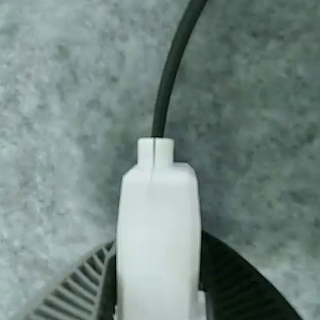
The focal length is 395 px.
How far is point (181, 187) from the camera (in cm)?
10.1
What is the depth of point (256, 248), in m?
0.117
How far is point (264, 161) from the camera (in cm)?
11.2
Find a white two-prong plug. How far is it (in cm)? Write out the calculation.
Position in the image: (159, 255)
Edges: (116, 246), (199, 248)
Size in pixels = √((199 − 116)² + (248 − 246)²) = 83 px
Actual size ≈ 2.1 cm
Depth = focal length × actual size ÷ size in pixels = 395 × 2.1 ÷ 83 = 10.0 cm
